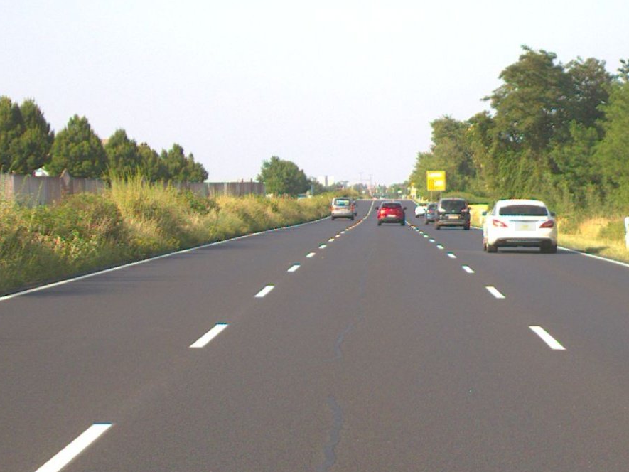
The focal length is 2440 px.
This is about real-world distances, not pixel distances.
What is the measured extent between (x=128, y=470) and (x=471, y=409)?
13.7ft

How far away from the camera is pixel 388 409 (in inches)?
663

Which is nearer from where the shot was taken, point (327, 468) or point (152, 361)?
point (327, 468)

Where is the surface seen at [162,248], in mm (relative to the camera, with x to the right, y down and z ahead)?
(-3488, 281, 55959)

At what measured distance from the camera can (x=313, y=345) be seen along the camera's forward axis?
23681 mm

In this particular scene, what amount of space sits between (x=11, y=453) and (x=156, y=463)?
994mm

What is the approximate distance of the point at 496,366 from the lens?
67.8 ft

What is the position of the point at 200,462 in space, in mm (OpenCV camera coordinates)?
(-636, 1251, 13575)

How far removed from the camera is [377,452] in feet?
46.0

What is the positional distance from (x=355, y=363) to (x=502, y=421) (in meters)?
5.11

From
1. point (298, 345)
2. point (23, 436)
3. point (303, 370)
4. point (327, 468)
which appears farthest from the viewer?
point (298, 345)

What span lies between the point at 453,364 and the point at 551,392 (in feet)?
9.23

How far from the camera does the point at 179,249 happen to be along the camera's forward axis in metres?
59.4

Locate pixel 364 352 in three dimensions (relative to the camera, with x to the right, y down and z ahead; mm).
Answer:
(463, 1069, 22491)

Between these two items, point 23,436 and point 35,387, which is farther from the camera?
point 35,387

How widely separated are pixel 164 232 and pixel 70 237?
50.3 ft

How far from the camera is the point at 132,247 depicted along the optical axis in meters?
53.4

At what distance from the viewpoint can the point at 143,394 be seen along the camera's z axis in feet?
58.9

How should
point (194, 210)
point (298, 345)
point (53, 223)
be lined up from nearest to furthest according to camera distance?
point (298, 345) → point (53, 223) → point (194, 210)

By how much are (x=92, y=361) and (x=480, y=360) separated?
3.42 meters

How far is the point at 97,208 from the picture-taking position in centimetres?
5354

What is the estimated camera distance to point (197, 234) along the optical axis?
226 feet

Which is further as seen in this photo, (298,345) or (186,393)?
(298,345)
